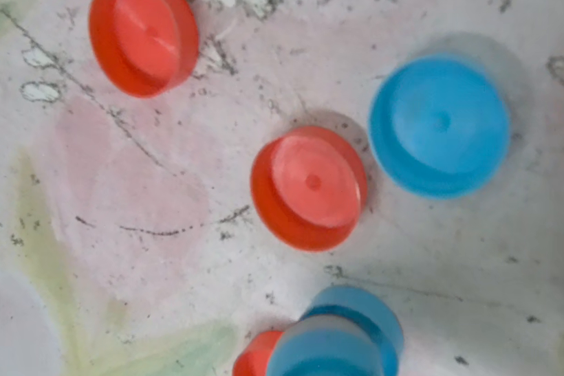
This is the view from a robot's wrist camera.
To stop the round blue plastic cap at pixel <441, 124> from being pushed sideways into the blue plastic stamp, which side of the round blue plastic cap at pixel <441, 124> should a stopper go on, left or right, as the camera sees it?
[1] left
[2] right
[1]
If the round blue plastic cap at pixel <441, 124> is going to bump into the blue plastic stamp by moving sideways, it has to move which way in the picture, left or right?
[1] left
[2] right
[1]
